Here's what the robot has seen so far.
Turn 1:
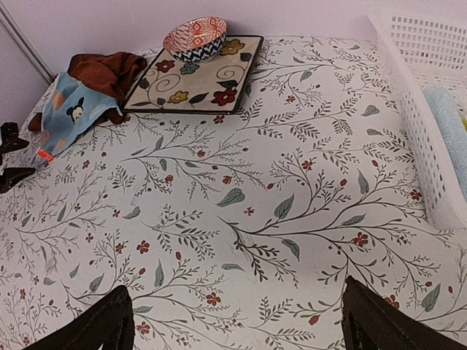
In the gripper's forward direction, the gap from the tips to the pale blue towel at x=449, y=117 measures 14 cm.
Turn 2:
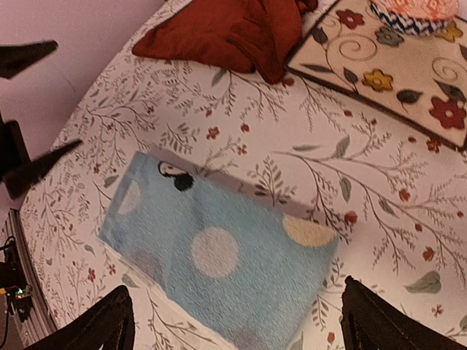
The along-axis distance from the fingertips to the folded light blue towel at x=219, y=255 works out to 10 cm.
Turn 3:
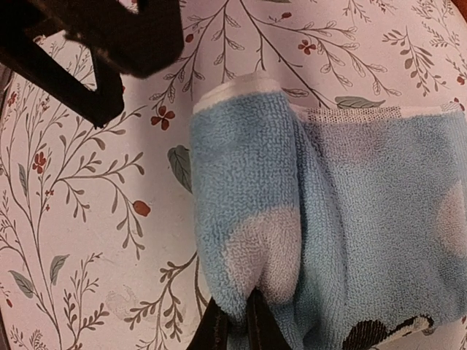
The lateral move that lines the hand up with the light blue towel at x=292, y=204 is 2 cm right.
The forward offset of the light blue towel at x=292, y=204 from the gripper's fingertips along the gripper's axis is 1 cm.
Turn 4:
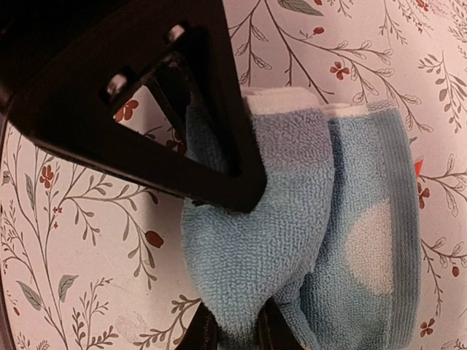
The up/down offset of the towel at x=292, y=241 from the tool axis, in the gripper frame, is 3 cm up.
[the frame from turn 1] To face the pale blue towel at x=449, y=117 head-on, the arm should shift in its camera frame up.
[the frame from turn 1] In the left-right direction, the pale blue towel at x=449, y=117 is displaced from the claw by 23 cm right.
